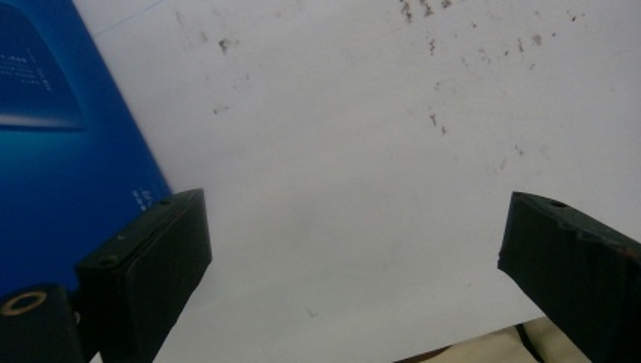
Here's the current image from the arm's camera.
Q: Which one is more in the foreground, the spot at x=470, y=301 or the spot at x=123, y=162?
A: The spot at x=123, y=162, it seems.
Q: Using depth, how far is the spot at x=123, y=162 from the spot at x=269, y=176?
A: The distance is about 9.1 cm.
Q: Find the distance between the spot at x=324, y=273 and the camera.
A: Close to 24.1 cm.
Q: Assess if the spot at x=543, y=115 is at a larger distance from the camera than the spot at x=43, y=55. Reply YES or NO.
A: YES.
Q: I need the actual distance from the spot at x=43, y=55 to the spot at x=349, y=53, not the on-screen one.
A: Looks like 17.0 cm.
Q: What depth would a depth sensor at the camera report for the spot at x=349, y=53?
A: I'd estimate 21.0 cm.
